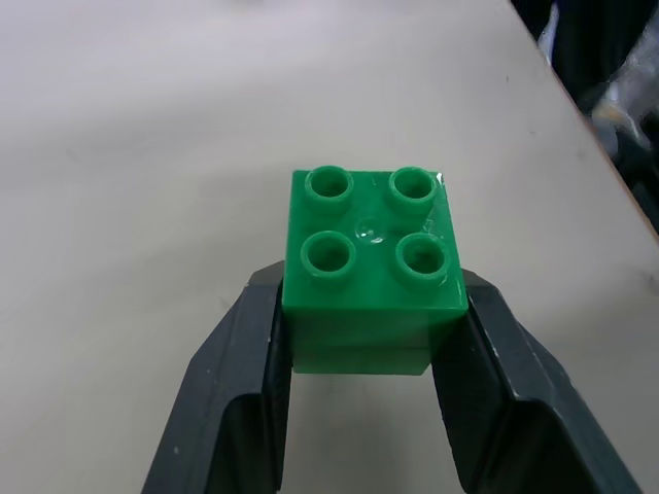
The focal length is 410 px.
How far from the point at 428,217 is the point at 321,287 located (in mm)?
25

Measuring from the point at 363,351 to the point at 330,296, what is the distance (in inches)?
0.77

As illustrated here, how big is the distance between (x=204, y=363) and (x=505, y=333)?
0.155 ft

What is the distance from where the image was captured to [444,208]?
3.09 inches

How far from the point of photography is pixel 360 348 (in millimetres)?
81

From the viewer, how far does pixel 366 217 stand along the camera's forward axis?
7.7cm

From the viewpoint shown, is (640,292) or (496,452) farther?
(640,292)

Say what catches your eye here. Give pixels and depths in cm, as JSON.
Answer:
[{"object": "green cube", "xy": [370, 269], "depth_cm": 7.2}]

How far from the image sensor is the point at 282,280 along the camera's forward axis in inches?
3.03

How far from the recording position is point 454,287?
0.233ft

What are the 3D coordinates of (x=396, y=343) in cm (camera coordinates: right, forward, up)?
(1.3, 7.9, -1.9)

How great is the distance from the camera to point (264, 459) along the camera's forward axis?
64mm

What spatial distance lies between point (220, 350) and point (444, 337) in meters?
0.041

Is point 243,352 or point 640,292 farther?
point 640,292

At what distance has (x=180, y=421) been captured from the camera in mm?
55

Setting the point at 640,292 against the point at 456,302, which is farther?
the point at 640,292

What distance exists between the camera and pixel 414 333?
7.6 centimetres

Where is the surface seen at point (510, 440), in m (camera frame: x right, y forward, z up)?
(0.028, 0.061, -0.029)
